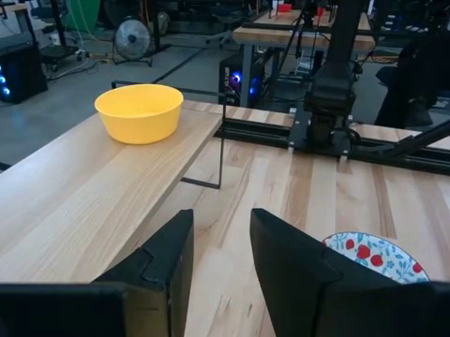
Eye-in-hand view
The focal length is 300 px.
Q1. If we cropped this photo down to only its right half, would the part of the patterned bowl seen at (368, 249) still be in it?
A1. yes

Q2. Which way should the plain yellow bowl seen at (137, 108) slide to reach the farther side edge of the photo, right or left?
A2. right

Q3. What sign is the plain yellow bowl seen at (137, 108)'s horizontal offset from centre if rightward counts as positive, negative or positive?
A3. negative

